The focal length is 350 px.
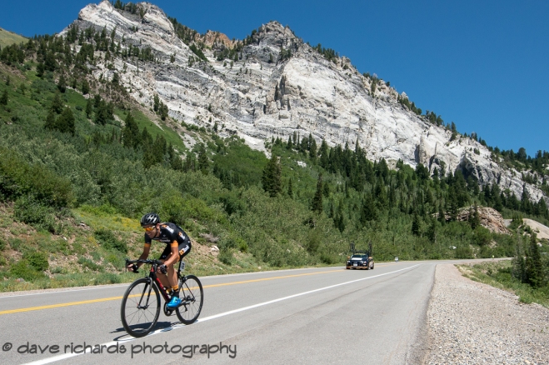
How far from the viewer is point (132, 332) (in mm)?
5525

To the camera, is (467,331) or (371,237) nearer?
(467,331)

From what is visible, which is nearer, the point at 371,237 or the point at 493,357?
the point at 493,357

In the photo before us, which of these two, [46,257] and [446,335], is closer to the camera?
[446,335]

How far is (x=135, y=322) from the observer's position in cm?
580

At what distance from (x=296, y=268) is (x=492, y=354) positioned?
2411 centimetres

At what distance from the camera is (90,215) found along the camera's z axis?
2468 centimetres

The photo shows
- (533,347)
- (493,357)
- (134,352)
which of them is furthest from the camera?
(533,347)

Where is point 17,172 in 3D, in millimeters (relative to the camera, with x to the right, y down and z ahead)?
(-14597, -587, 19938)

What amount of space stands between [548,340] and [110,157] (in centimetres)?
4856

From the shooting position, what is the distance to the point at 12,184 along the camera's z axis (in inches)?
767

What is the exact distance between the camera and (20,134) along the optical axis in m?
45.9

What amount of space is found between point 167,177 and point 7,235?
91.5ft

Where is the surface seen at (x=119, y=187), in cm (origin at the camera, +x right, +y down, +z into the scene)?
(-1378, 42, 3127)

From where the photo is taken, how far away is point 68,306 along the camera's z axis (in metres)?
7.70

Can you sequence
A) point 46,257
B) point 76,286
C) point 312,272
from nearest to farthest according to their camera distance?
point 76,286, point 46,257, point 312,272

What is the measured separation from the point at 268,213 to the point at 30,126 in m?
49.1

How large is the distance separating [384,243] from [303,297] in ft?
236

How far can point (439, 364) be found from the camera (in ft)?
17.7

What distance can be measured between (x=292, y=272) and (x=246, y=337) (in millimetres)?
17504

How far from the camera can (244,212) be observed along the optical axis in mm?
42755

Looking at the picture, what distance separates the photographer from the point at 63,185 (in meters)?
21.8

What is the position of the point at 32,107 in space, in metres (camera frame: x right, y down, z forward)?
(-54.52, -16.74, 78.92)
